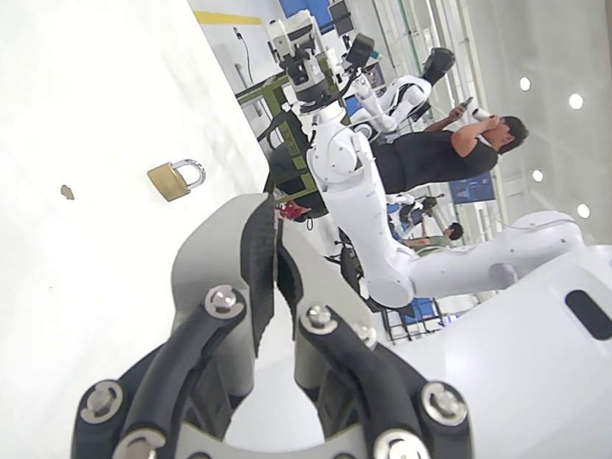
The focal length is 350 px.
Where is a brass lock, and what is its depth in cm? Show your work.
Location: (164, 177)
Opposite edges: (172, 163), (185, 195)
Size in the image = √((185 - 172)² + (195 - 163)²) = 35 px
True size ≈ 4.1 cm
Depth = focal length · true size / size in the image = 350 · 4.1 / 35 = 41.0 cm
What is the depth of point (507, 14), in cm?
464.1
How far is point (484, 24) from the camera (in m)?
4.784
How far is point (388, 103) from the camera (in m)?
2.568
